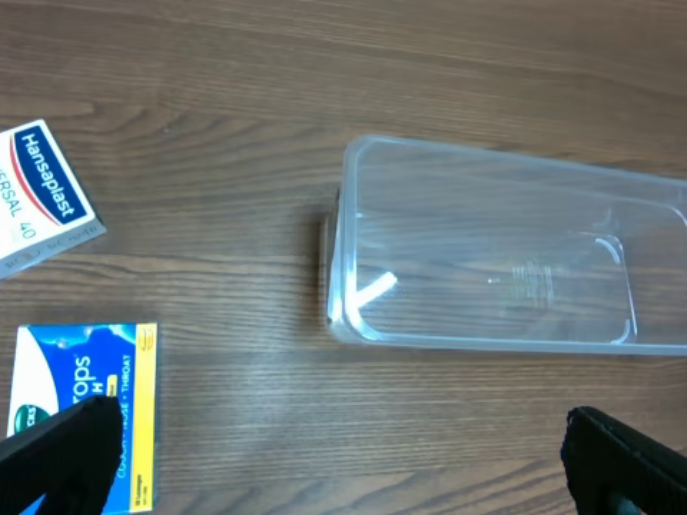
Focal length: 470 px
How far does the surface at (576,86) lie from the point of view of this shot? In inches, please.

19.6

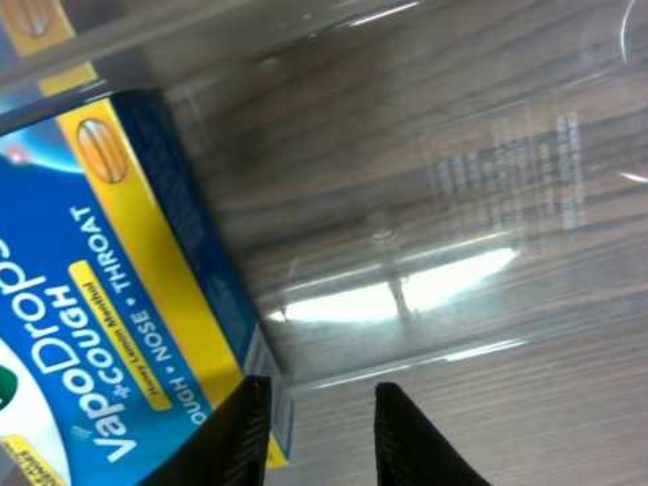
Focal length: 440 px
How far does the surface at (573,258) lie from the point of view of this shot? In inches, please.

5.6

